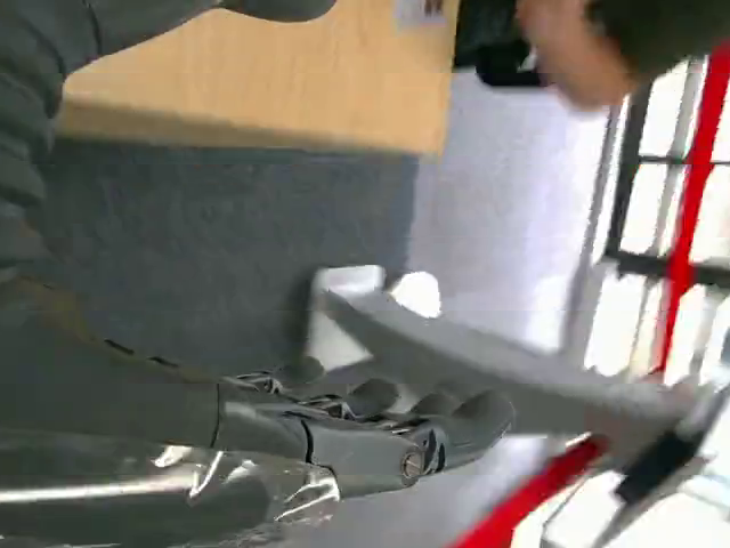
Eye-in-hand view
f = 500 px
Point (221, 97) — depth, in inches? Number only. 14.4
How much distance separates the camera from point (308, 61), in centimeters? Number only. 40.9
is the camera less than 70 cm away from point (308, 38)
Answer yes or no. Yes
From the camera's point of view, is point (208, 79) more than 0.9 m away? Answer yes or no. No
